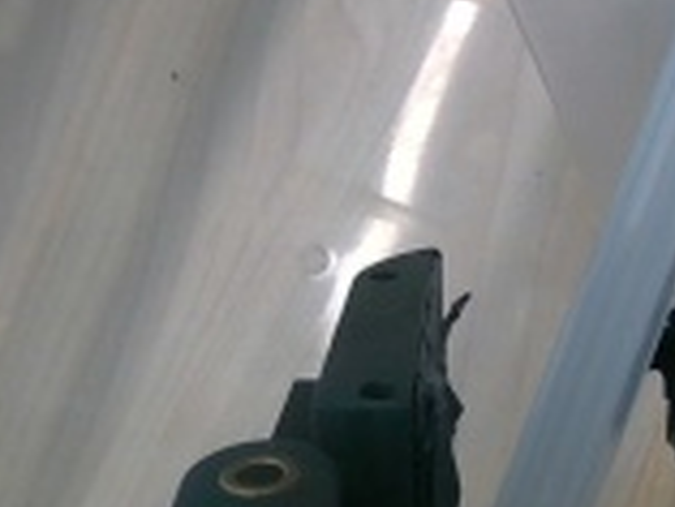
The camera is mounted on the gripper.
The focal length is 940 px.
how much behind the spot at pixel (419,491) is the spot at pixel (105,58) 13.2 centimeters.
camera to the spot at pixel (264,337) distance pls 18.2 centimeters.
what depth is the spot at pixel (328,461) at 7.8 centimeters.
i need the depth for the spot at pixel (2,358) 20.2 centimeters.
